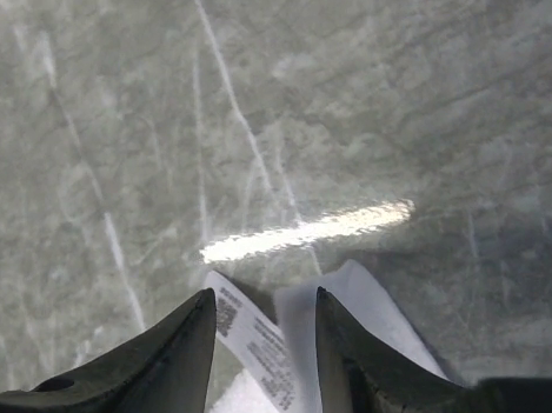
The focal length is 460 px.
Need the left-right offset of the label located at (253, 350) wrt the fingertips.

0.7 centimetres left

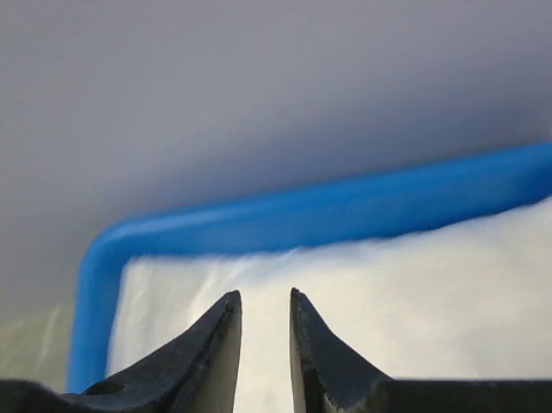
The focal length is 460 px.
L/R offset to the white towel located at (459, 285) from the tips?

13.0 centimetres right

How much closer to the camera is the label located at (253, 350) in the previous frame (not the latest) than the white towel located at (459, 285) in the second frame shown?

10.5 centimetres

